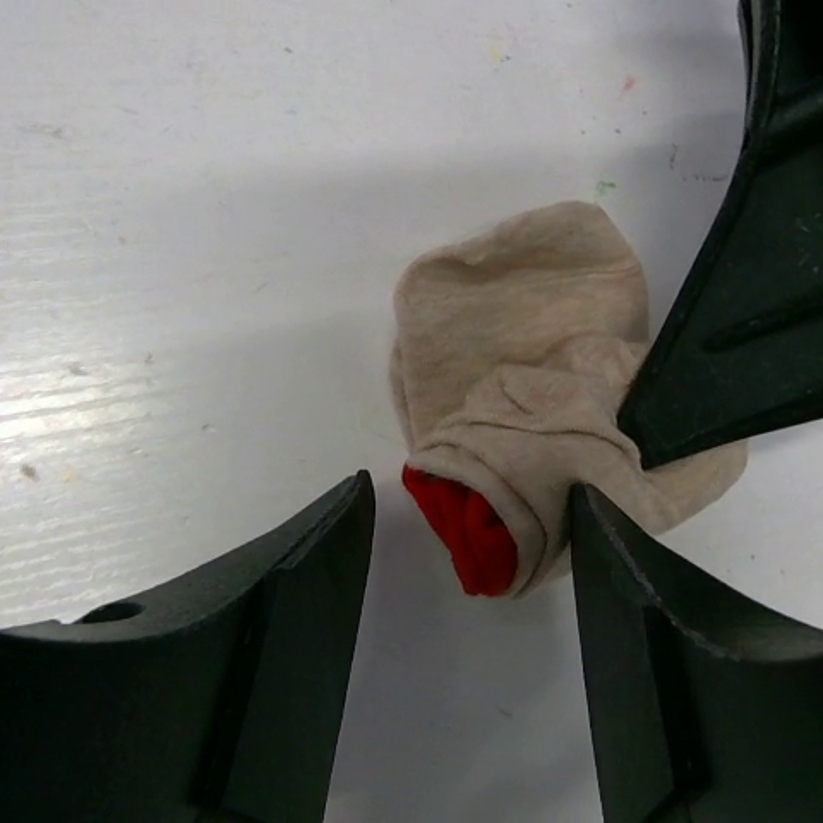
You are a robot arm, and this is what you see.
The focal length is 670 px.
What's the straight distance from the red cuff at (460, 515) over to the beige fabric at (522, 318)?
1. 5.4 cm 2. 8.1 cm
1

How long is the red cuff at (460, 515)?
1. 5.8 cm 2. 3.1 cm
2

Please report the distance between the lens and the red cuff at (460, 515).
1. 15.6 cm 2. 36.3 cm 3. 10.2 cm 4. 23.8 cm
1

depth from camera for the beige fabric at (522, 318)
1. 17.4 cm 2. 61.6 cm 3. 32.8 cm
1

